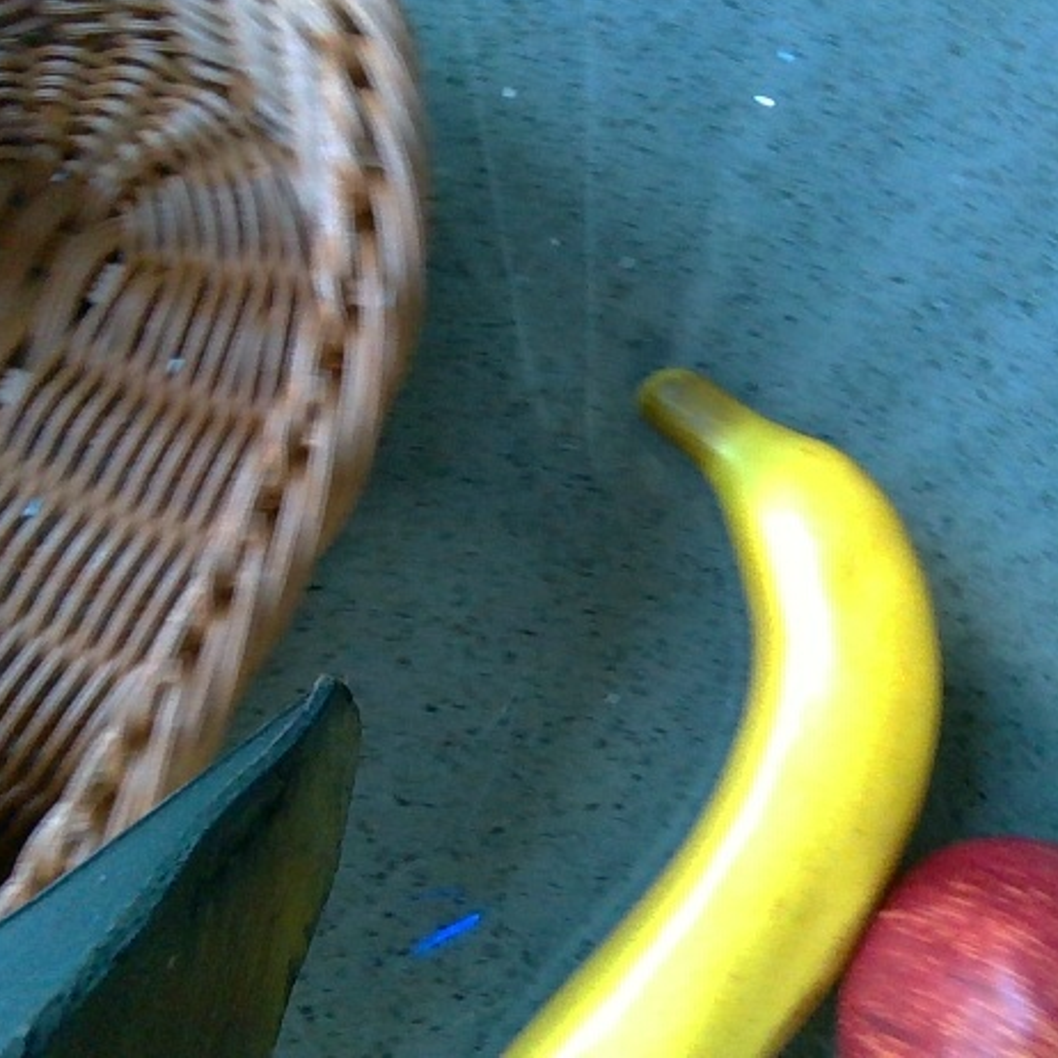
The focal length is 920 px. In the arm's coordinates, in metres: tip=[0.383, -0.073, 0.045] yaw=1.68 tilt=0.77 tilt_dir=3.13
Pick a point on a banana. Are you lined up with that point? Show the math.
Banana: at (743, 930)
Where the gripper would land if it went straight down: (607, 727)
Error right in the picture ~ 0.024 m
Error up in the picture ~ -0.039 m
Picture right, in the arm's axes = (cos(yaw), sin(yaw)) = (cos(1.68), sin(1.68)) = (-0.109, 0.994)
Picture up, in the arm's axes = (-sin(yaw), cos(yaw)) = (-0.994, -0.109)
Move = error right * picture right + error up * picture up = 0.024 * (-0.109, 0.994) + (-0.039) * (-0.994, -0.109) = (0.036, 0.028) m
Goal = tip + move = (0.383, -0.073) + (0.036, 0.028) = (0.419, -0.045) m
Length of the move = sqrt(0.036**2 + 0.028**2) = 0.046 m
Lined up (within 0.02 m)? 0.046 >= 0.02, so no
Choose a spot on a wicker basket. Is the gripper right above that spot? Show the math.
Wicker basket: at (168, 216)
Where the gripper would land if it went straight down: (607, 727)
Error right in the picture ~ -0.113 m
Error up in the picture ~ 0.120 m
Picture right, in the arm's axes = (cos(yaw), sin(yaw)) = (cos(1.68), sin(1.68)) = (-0.109, 0.994)
Picture up, in the arm's axes = (-sin(yaw), cos(yaw)) = (-0.994, -0.109)
Move = error right * picture right + error up * picture up = -0.113 * (-0.109, 0.994) + 0.120 * (-0.994, -0.109) = (-0.107, -0.125) m
Goal = tip + move = (0.383, -0.073) + (-0.107, -0.125) = (0.276, -0.198) m
Length of the move = sqrt((-0.107)**2 + (-0.125)**2) = 0.165 m
Lined up (within 0.02 m)? 0.165 >= 0.02, so no
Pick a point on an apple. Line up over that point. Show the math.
Apple: at (1008, 944)
Where the gripper would land if it went straight down: (607, 727)
Error right in the picture ~ 0.062 m
Error up in the picture ~ -0.036 m
Picture right, in the arm's axes = (cos(yaw), sin(yaw)) = (cos(1.68), sin(1.68)) = (-0.109, 0.994)
Picture up, in the arm's axes = (-sin(yaw), cos(yaw)) = (-0.994, -0.109)
Move = error right * picture right + error up * picture up = 0.062 * (-0.109, 0.994) + (-0.036) * (-0.994, -0.109) = (0.029, 0.066) m
Goal = tip + move = (0.383, -0.073) + (0.029, 0.066) = (0.412, -0.007) m
Length of the move = sqrt(0.029**2 + 0.066**2) = 0.072 m
Lined up already (within 0.02 m)? 0.072 >= 0.02, so no
